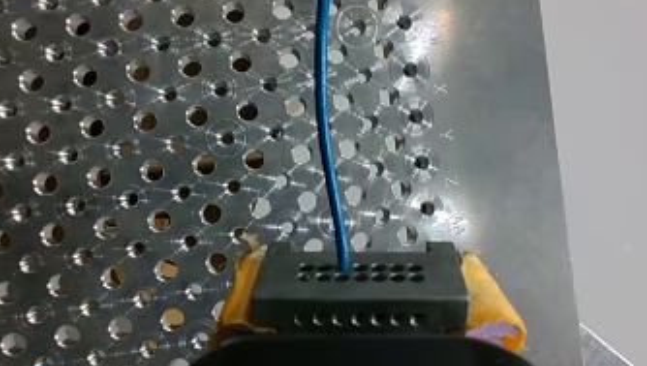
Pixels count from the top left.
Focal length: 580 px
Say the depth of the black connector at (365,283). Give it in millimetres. 107 millimetres
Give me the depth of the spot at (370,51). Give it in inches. 9.7 inches
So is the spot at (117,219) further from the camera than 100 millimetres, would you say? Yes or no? yes
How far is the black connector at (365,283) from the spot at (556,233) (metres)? 0.174 metres
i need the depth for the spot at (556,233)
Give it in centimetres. 25.3 centimetres
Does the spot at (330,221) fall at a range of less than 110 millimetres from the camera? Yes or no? no
